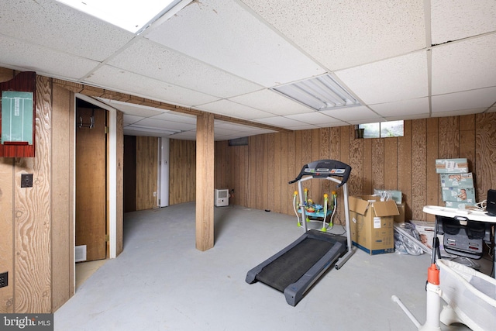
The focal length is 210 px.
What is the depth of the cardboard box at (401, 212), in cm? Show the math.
Endpoints: (400, 203), (399, 223)
Actual size ≈ 32.3 cm
Size in the image = √((400 − 399)² + (223 − 203)²) = 20 px
Depth = focal length × actual size ÷ size in the image = 210 × 32.3 ÷ 20 = 339.1 cm
